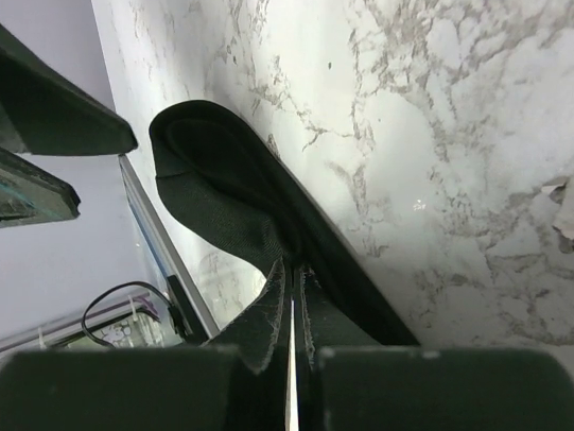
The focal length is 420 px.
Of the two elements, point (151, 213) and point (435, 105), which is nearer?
point (435, 105)

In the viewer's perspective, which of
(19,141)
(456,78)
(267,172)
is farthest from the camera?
(19,141)

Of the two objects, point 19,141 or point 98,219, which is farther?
point 98,219

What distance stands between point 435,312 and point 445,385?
74mm

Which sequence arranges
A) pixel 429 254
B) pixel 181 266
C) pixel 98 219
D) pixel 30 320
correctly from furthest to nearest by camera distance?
pixel 30 320 > pixel 98 219 > pixel 181 266 > pixel 429 254

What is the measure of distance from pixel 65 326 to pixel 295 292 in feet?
2.32

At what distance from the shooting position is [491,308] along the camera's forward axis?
8.5 cm

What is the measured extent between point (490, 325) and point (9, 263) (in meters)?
0.66

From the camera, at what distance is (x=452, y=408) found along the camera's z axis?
31 mm

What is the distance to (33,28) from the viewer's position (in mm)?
431

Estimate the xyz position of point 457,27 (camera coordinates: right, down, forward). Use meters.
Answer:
(0.031, -0.034, 0.073)

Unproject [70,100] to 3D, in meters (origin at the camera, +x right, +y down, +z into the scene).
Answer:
(-0.084, -0.045, 0.163)

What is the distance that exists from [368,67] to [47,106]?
0.13 meters

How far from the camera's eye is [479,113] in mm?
74

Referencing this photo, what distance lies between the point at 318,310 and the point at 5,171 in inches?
4.36

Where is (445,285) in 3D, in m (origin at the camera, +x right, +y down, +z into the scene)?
(0.037, 0.016, 0.096)

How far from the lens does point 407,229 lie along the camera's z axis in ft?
0.33

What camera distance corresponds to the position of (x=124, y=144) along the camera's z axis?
172 mm

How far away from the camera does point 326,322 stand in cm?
9.0

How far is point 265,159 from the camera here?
153 millimetres

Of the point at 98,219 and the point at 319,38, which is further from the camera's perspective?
the point at 98,219

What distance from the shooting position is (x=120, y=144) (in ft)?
0.56

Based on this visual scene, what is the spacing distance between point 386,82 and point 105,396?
8.2 cm
